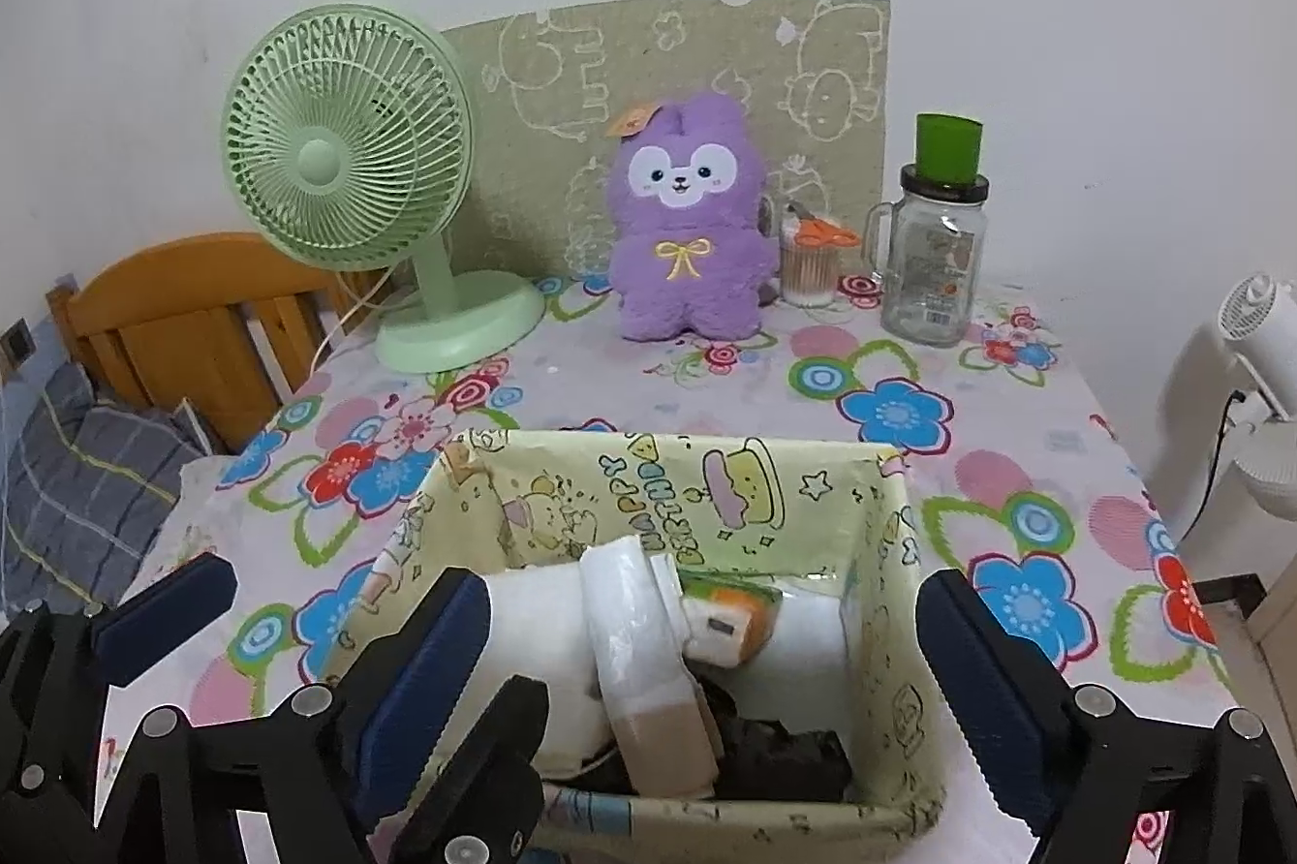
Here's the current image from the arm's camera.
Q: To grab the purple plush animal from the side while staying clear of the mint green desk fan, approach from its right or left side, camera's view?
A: right
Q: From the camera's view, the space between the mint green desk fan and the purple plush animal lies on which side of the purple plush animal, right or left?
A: left
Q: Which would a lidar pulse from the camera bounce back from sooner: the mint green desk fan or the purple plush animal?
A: the mint green desk fan
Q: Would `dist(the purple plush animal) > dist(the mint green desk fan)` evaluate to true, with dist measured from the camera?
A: yes
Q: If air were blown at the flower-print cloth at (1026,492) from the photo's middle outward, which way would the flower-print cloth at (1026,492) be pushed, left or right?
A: right
